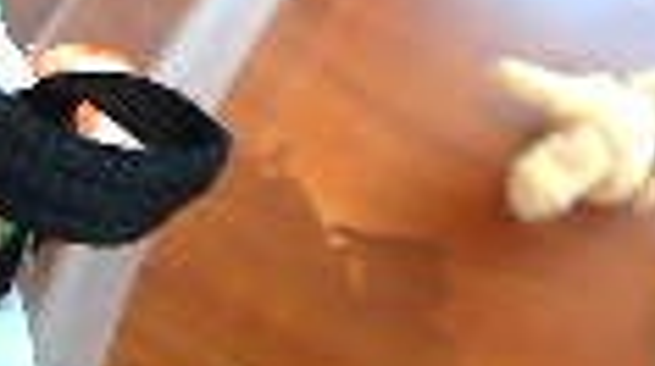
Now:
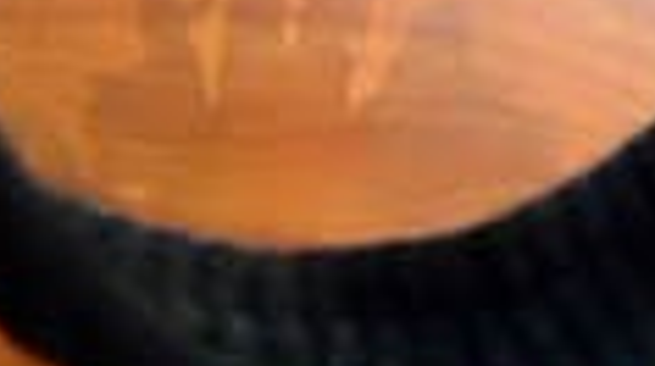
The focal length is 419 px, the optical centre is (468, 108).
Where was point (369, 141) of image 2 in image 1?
[538, 347]
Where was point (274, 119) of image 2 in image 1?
[488, 330]
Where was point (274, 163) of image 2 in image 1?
[485, 356]
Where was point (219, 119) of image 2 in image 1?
[455, 326]
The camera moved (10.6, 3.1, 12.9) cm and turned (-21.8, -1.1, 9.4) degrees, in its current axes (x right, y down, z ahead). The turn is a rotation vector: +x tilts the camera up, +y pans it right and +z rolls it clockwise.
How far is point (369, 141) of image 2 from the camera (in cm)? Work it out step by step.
Same point in image 1: (538, 347)
Lens distortion: too large to triangulate
Depth: about 15.8 cm
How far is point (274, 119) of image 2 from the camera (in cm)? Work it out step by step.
Same point in image 1: (488, 330)
Lens distortion: too large to triangulate
Depth: about 15.0 cm
